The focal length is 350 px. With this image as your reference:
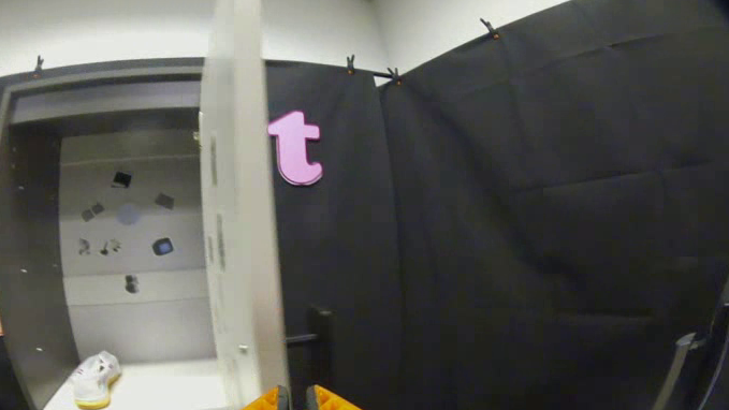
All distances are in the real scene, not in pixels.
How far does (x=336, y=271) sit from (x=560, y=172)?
2.633ft

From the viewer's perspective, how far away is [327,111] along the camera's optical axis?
1226 millimetres

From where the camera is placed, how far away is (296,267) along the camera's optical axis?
1121 millimetres

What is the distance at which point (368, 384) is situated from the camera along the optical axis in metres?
1.200

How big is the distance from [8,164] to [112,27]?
110.8cm

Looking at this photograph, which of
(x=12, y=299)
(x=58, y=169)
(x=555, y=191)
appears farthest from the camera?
(x=555, y=191)

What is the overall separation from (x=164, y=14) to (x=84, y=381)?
1.553 meters

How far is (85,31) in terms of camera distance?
93.6 cm

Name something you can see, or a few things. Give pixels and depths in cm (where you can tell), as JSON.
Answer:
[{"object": "yellow sole", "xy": [96, 380], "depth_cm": 39.5}, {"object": "dark stand", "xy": [694, 360]}, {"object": "dark handle", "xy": [321, 338]}, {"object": "grey shoe cabinet", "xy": [23, 274], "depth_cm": 38.1}]

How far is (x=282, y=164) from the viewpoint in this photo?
3.695 ft

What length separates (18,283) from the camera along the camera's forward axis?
1.177 feet

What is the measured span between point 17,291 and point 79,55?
117.2 cm

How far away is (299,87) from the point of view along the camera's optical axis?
3.880 ft

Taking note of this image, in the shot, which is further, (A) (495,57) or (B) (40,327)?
(A) (495,57)

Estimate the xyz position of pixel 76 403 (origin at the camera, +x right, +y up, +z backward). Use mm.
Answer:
(-463, -372, -342)

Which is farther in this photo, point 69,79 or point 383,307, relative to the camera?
point 383,307

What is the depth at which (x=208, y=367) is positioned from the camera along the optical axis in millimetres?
621

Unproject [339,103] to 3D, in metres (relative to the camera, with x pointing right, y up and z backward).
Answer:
(-0.077, 0.430, -1.250)
